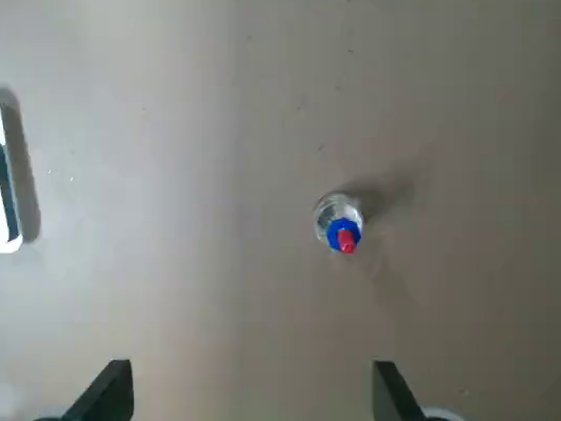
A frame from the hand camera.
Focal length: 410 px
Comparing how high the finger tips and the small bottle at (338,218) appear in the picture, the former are lower.
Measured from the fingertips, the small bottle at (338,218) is 308 mm away.
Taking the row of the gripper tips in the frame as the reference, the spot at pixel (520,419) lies below it.
